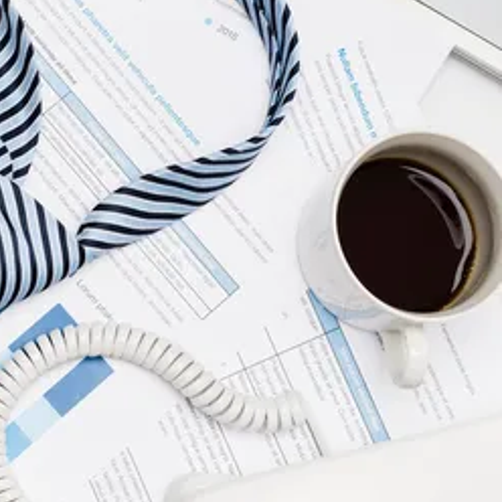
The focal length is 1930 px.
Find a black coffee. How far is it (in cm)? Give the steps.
Location: (405, 233)
Endpoints: (365, 164), (446, 304)
Size in pixels = √((446 - 365)² + (304 - 164)²) = 162 px
Physical size ≈ 7.3 cm
Distance = focal length · physical size / size in pixels = 1930 · 7.3 / 162 = 87.0 cm
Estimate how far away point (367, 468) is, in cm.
85.2
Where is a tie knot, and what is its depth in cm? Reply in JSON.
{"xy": [9, 241], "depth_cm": 87.1}
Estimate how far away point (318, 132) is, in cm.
92.4
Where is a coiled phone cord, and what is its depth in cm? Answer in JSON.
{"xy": [126, 351], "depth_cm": 88.1}
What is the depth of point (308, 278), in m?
0.907
